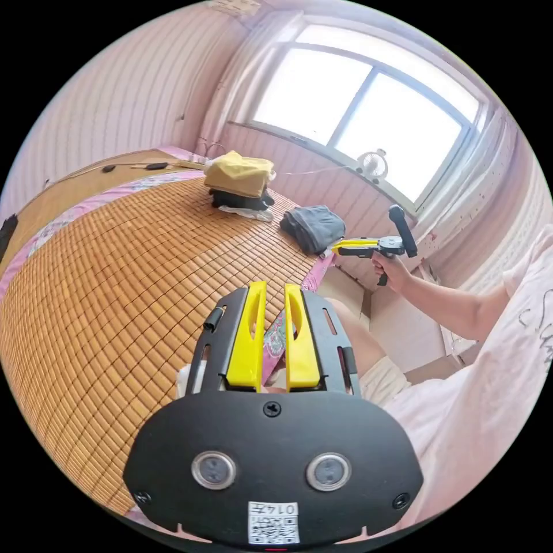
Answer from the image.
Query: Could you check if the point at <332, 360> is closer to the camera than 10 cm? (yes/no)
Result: Yes
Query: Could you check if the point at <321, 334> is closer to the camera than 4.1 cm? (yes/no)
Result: No
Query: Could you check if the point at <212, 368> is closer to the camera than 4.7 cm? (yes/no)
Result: No
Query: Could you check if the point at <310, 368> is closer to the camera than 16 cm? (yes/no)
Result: Yes
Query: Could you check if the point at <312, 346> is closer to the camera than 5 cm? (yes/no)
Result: No
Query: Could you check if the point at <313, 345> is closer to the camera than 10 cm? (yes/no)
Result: Yes
